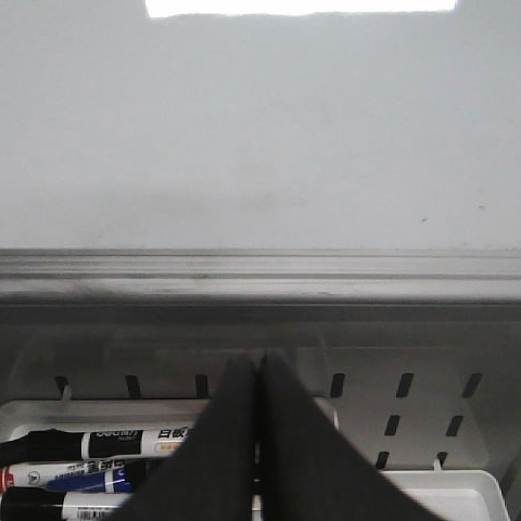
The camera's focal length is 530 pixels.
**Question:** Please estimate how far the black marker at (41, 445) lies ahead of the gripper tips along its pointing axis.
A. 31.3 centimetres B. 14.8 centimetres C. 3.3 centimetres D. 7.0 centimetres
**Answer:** B. 14.8 centimetres

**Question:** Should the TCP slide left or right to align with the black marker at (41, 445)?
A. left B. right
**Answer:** A. left

